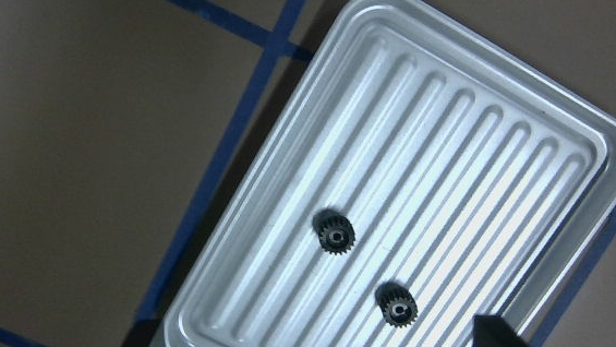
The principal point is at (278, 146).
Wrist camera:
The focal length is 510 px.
Please provide the x, y, z coordinates, in cm, of the small black toothed bearing gear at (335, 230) in a frame centered at the closed fingertips of the gripper and aligned with the camera (x forward, y right, z up). 14.0, 2.2, 0.8
